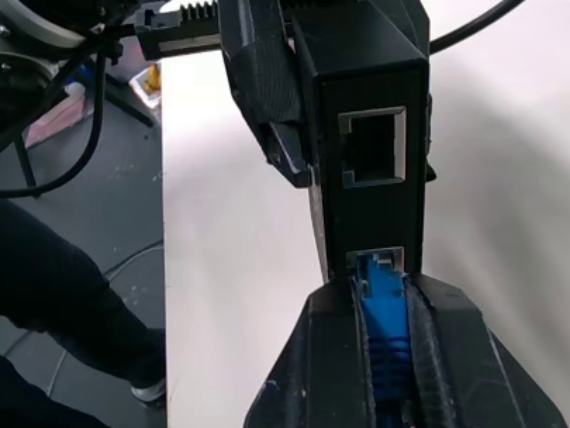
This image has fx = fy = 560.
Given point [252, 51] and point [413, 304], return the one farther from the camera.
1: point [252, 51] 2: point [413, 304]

1

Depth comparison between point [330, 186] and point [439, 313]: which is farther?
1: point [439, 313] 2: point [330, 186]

2

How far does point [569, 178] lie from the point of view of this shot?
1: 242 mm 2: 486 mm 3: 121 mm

1

